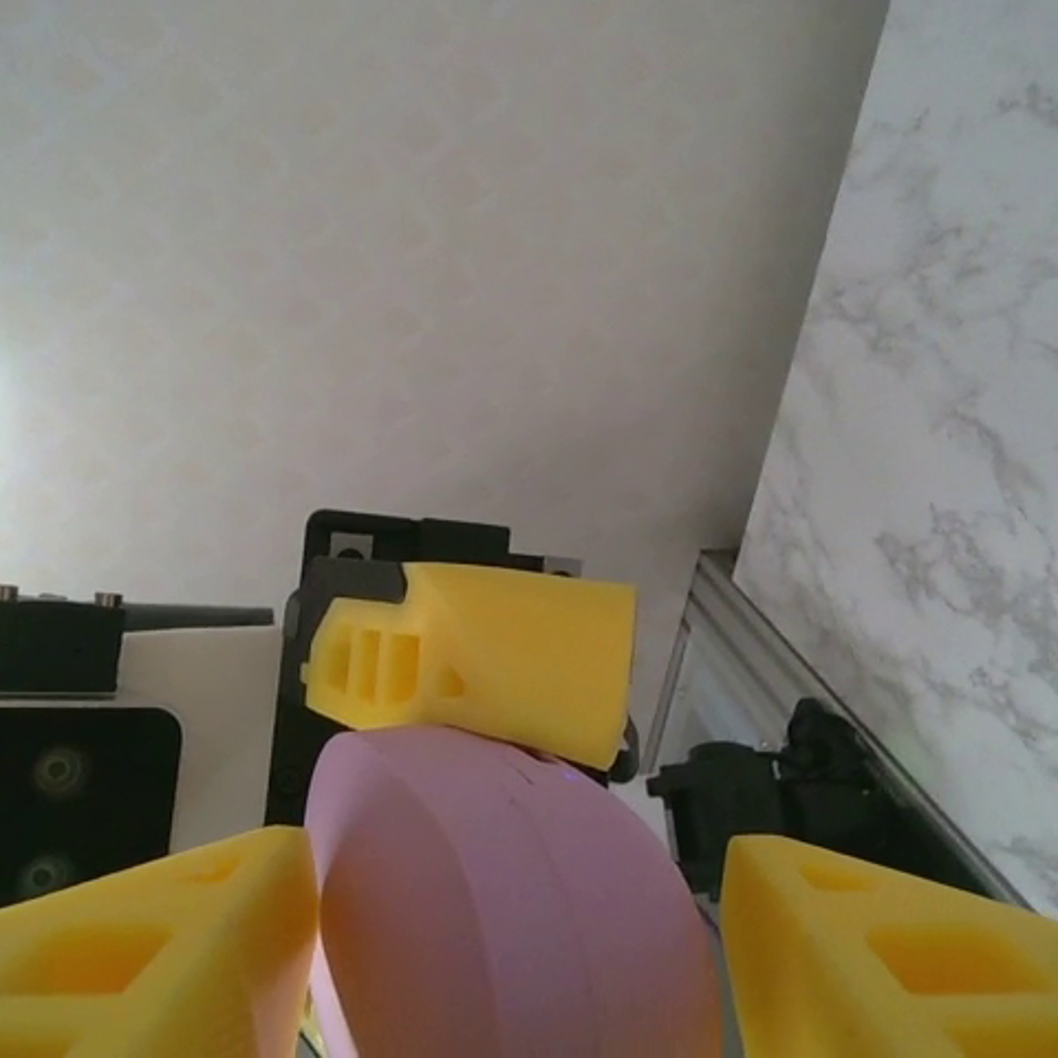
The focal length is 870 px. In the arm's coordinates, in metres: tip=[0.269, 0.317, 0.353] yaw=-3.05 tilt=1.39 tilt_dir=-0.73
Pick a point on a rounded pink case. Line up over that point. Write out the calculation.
Rounded pink case: at (499, 915)
Going straight down, the gripper lands at: (519, 866)
Gap right in the picture ≈ 0.015 m, after correcting for the viewing angle (in raw pixels, the point is left of the landing spot)
Gap up in the picture ≈ -0.004 m
Picture right, in the arm's axes = (cos(yaw), sin(yaw)) = (cos(-3.05), sin(-3.05)) = (-0.996, -0.091)
Picture up, in the arm's axes = (-sin(yaw), cos(yaw)) = (0.091, -0.996)
Move = gap right × picture right + gap up × picture up = 0.015 × (-0.996, -0.091) + (-0.004) × (0.091, -0.996) = (-0.015, 0.003) m
New position = tip + move = (0.269, 0.317) + (-0.015, 0.003) = (0.254, 0.320) m
Distance to move = √((-0.015)² + 0.003²) = 0.015 m
Lined up before the move (within 0.02 m)? 0.015 < 0.02, so yes
